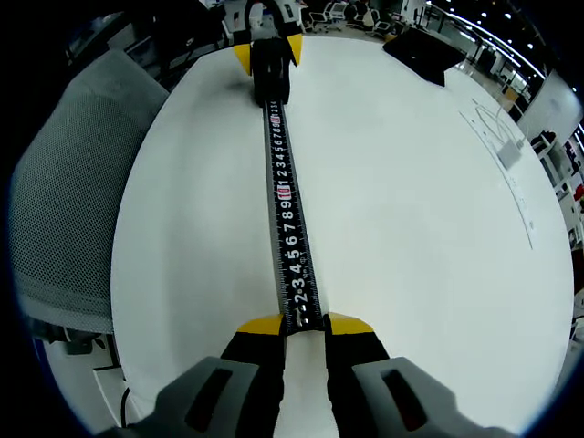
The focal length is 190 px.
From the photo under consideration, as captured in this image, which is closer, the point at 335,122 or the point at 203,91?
the point at 335,122

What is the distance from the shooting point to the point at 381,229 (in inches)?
5.91

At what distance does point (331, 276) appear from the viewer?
0.137 meters

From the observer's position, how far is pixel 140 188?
0.562ft

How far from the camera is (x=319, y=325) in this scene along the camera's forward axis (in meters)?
0.110

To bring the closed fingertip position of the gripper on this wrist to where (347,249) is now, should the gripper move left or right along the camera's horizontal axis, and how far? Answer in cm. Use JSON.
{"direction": "right", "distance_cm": 3.2}

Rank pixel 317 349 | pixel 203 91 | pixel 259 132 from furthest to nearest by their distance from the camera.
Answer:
pixel 203 91 → pixel 259 132 → pixel 317 349

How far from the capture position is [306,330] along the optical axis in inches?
4.29

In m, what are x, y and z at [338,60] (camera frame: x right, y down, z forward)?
(0.082, -0.339, 0.290)

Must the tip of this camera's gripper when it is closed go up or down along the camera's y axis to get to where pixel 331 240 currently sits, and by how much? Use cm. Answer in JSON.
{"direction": "up", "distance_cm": 4.9}

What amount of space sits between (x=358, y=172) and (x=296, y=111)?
112 mm

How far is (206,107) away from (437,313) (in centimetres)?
37.0

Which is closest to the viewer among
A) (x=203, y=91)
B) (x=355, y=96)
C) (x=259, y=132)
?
(x=259, y=132)

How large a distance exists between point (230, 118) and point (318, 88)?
0.447 ft

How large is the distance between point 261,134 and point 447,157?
23.3 centimetres

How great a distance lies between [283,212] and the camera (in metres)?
0.144

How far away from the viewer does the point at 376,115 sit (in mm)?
209

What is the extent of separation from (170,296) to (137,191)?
13.9 cm

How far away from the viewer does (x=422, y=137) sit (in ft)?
0.648

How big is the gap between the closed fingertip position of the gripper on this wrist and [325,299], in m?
0.017

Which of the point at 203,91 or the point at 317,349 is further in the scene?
the point at 203,91

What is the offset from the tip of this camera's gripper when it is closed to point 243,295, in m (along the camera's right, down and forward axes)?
(-0.046, -0.009, 0.006)

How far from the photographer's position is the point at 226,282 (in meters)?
0.135

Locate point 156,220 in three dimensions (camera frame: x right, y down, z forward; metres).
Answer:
(-0.143, -0.004, 0.155)

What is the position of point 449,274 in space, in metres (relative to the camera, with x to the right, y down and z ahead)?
(0.136, 0.046, 0.133)

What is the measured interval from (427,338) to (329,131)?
22.4cm

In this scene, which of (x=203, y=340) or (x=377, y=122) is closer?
(x=203, y=340)
